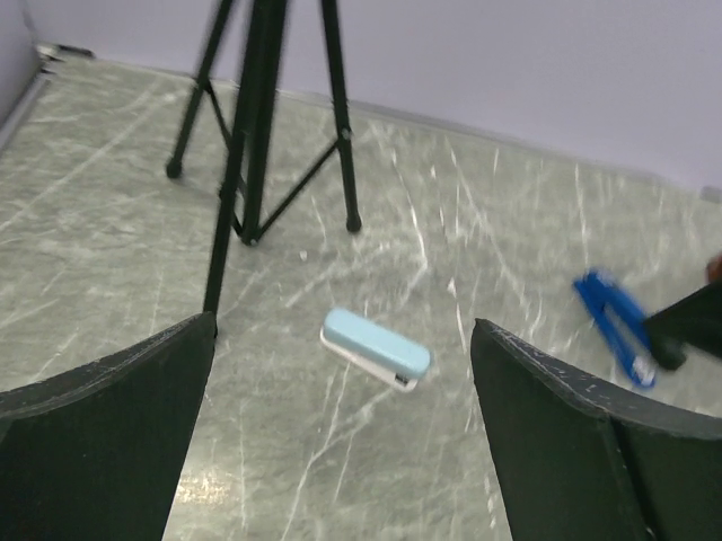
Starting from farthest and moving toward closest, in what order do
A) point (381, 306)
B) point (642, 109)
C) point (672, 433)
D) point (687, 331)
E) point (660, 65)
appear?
point (642, 109) → point (660, 65) → point (381, 306) → point (687, 331) → point (672, 433)

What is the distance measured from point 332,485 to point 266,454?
6.0 centimetres

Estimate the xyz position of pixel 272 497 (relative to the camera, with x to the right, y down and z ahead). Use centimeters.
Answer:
(-6.9, 17.8, 34.8)

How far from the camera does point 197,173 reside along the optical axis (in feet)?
1.698

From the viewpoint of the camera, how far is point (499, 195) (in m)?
0.642

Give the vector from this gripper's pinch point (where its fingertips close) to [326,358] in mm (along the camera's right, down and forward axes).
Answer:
(-26, 65, 278)

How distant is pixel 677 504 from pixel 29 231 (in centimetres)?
51.6

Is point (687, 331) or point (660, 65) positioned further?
point (660, 65)

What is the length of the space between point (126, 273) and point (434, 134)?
482mm

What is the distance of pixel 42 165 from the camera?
0.466 metres

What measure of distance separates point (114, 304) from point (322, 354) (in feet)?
0.645

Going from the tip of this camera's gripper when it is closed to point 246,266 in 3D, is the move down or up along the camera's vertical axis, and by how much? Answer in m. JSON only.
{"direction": "up", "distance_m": 0.025}

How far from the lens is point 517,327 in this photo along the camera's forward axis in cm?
51.2

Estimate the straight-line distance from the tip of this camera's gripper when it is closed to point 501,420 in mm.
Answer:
59

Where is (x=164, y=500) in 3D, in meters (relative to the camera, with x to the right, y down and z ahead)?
(-0.050, 0.059, 0.113)

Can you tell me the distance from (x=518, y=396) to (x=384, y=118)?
0.629 m

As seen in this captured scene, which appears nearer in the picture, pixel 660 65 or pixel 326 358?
pixel 326 358

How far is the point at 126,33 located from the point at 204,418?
0.521 m

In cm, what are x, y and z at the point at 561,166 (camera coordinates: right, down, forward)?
(33.7, -17.9, 73.2)

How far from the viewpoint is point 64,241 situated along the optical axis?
0.424m

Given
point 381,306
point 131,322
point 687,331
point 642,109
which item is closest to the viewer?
point 687,331

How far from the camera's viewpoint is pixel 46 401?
0.076m

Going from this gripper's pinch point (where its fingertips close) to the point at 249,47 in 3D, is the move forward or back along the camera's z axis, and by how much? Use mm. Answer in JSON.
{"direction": "forward", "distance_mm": 107}

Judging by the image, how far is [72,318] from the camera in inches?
15.18

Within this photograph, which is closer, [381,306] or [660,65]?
[381,306]

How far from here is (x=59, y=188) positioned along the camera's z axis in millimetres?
456

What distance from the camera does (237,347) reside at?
41.0 cm
